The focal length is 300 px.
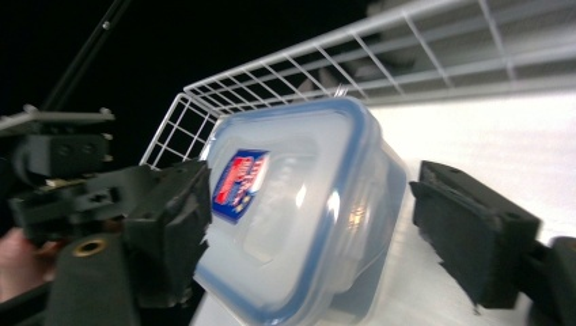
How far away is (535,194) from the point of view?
0.407 ft

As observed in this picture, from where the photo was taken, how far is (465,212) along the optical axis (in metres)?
0.072

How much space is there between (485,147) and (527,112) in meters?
0.024

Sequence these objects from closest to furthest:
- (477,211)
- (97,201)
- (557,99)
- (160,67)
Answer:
(477,211)
(557,99)
(97,201)
(160,67)

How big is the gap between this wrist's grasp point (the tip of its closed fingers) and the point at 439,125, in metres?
0.098

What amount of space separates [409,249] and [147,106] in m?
0.439

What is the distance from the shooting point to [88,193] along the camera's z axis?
0.164 m

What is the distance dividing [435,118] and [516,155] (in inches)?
1.80

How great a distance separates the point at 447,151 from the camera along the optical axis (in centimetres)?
15.7

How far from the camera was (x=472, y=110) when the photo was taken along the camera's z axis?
15.7 cm

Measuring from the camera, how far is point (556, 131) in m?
0.128

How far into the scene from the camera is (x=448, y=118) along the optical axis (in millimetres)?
164

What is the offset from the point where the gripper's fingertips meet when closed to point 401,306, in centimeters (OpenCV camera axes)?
(4.6, 6.3, 3.0)

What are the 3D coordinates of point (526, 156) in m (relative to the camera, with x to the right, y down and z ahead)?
(0.107, -0.003, 0.132)

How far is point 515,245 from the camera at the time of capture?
0.062m

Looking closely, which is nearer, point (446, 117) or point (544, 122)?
point (544, 122)

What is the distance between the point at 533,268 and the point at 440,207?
26 millimetres

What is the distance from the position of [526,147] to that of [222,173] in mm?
154

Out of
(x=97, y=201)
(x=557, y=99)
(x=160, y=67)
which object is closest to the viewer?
(x=557, y=99)

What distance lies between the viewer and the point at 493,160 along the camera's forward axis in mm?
140

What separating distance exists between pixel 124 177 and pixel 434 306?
16.6cm

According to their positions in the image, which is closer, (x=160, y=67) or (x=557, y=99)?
(x=557, y=99)

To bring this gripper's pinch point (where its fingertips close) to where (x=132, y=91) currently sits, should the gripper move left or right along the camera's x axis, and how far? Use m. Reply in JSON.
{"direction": "left", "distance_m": 0.247}

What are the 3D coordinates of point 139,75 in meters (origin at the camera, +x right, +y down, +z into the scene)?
(-0.225, -0.133, 0.447)

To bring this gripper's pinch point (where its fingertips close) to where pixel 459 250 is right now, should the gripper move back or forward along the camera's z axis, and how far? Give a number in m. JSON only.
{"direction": "back", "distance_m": 0.036}

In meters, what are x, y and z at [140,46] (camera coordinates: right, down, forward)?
(-0.219, -0.173, 0.437)
